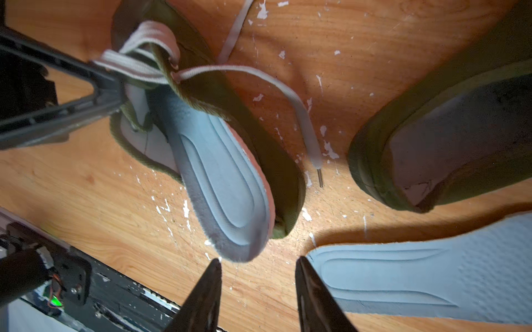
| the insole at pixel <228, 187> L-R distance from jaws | 24 millimeters to the left. |
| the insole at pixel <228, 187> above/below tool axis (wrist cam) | 13 millimeters up. |
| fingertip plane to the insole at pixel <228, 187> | 50 millimeters. |
